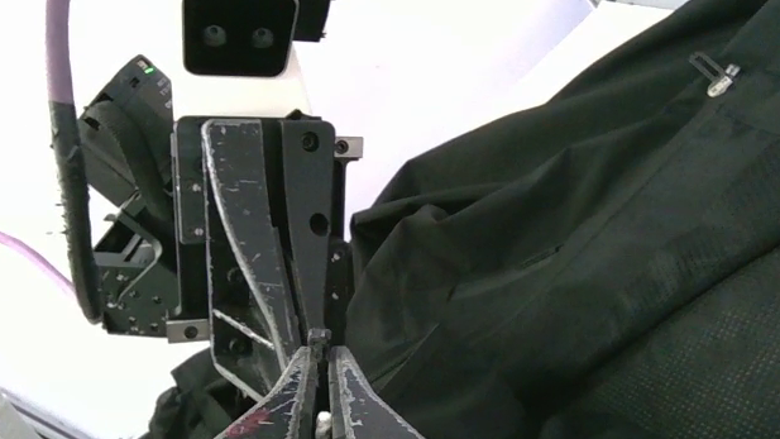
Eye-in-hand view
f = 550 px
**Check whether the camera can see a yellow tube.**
no

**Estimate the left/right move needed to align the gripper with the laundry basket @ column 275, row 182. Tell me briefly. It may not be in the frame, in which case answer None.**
None

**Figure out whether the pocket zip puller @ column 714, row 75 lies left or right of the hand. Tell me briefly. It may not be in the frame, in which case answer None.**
In this image, the pocket zip puller @ column 714, row 75 sits on the gripper's right.

